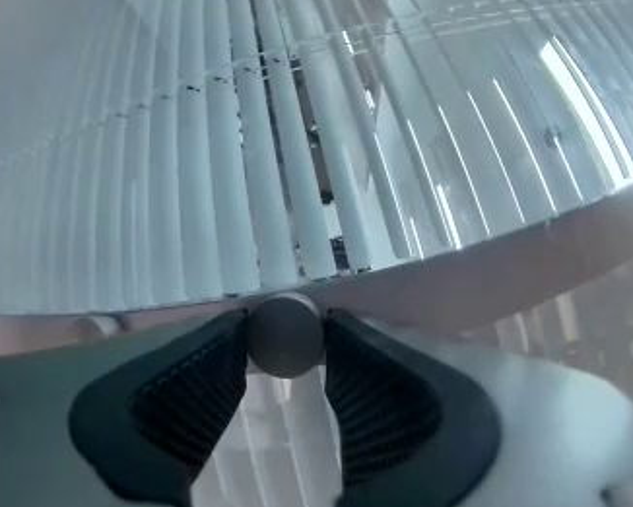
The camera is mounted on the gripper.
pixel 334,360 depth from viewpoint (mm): 116
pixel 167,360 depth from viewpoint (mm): 76
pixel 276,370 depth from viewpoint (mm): 129
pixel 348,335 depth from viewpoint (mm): 104
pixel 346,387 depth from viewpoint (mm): 109
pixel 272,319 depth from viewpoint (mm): 126
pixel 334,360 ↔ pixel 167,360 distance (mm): 62
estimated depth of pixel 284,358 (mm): 129
